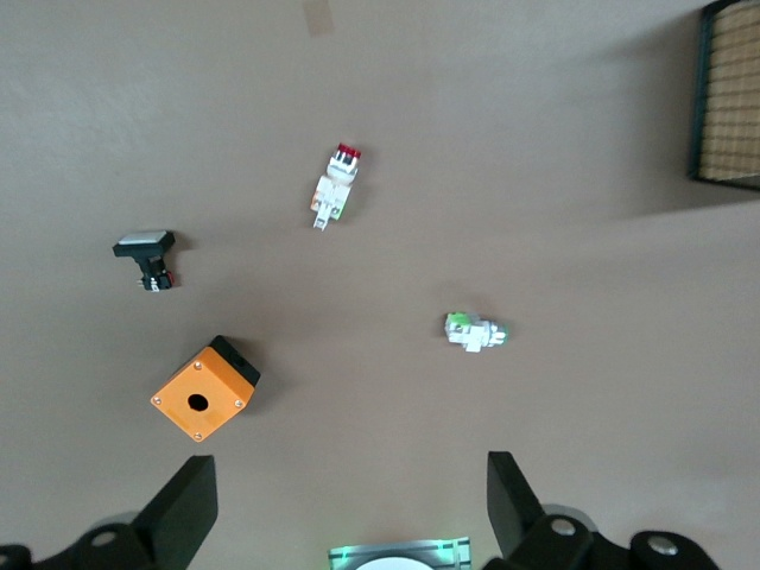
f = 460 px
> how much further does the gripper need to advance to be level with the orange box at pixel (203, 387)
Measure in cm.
30 cm.
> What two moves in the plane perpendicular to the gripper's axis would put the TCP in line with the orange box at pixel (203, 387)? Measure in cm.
Left: 18 cm, down: 7 cm.
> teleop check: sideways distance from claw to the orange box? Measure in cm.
Left: 18 cm.
